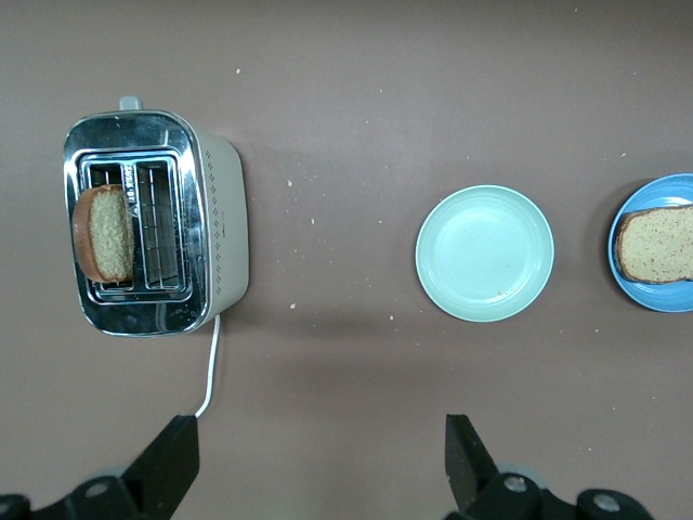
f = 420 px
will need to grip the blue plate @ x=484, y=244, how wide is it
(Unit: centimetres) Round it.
approximately 20 cm
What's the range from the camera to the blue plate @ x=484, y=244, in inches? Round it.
approximately 24 in
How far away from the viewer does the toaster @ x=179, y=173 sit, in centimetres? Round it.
approximately 45 cm
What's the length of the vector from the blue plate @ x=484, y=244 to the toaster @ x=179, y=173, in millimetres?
approximately 423 mm
